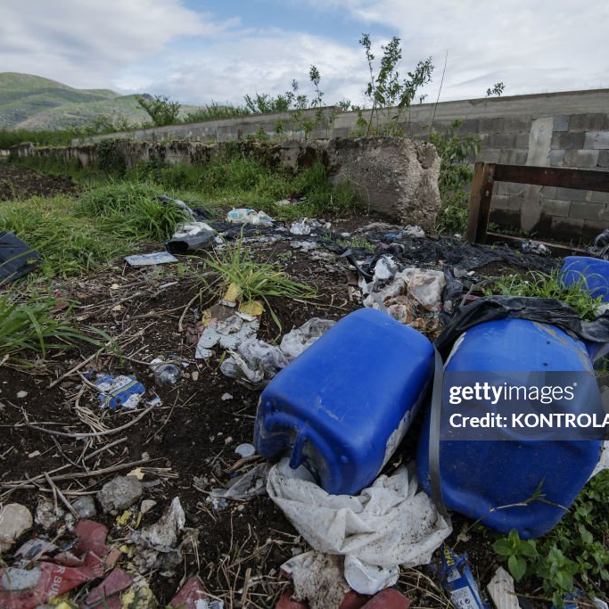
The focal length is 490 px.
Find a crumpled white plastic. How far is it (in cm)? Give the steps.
Location: (362, 518)
Opposite edges: (269, 496), (448, 534)
Apparent size = √((448 − 269)² + (534 − 496)²) = 183 px
Real size ≈ 31.9 cm
Depth = focal length × real size ÷ apparent size = 490 × 31.9 ÷ 183 = 85.4 cm
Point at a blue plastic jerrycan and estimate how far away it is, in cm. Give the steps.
Location: (506, 446)
Opposite edges: (501, 531), (530, 321)
Apparent size = √((530 − 501)² + (531 − 321)²) = 212 px
Real size ≈ 37.4 cm
Depth = focal length × real size ÷ apparent size = 490 × 37.4 ÷ 212 = 86.4 cm
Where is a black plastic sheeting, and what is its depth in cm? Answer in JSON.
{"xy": [542, 312], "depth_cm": 102.7}
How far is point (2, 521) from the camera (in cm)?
81.8
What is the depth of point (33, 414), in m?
0.989
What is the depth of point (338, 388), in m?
0.861
